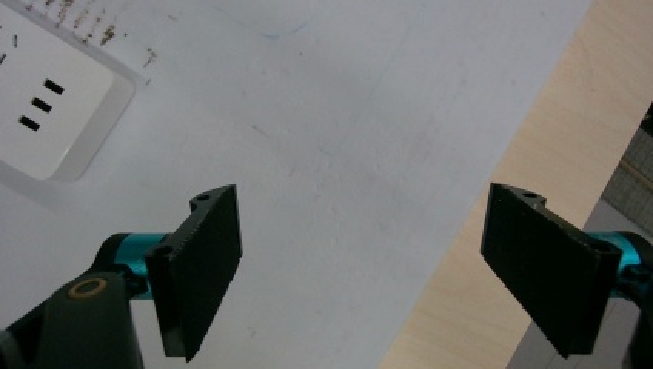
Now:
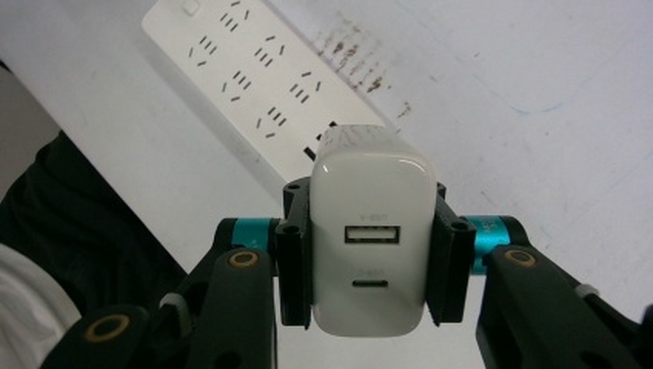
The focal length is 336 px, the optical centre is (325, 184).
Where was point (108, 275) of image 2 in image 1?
out of view
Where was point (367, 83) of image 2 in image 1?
[98, 35]
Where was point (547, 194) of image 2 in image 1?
[316, 114]
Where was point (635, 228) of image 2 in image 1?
[398, 127]
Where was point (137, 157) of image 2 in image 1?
out of view
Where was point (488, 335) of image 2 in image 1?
on the gripper
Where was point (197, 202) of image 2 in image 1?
out of view
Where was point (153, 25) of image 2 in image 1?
out of view
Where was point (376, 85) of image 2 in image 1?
[109, 35]
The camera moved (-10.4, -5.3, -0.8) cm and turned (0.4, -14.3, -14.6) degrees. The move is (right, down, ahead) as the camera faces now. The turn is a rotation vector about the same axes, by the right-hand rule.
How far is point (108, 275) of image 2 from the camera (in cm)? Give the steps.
Same point in image 1: out of view, so can't triangulate
Estimated depth ≈ 44.4 cm
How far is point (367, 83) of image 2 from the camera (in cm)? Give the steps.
Same point in image 1: (98, 35)
Lens distortion: small
With the camera's turn undone = (98, 35) rotated by (-0.4, 14.3, 14.6) degrees = (242, 17)
Parallax in x = 242 - 367 = -125 px
Pixels from centre = 242 - 325 = -83 px
Depth = (focal length · move right - pixels from centre · move ahead) / parallax = (336 · (-10.4) - (-83) · (-0.8)) / (-125) = (-3494.4 - 66.4) / (-125) = -3560.8 / (-125) = 28.5 cm
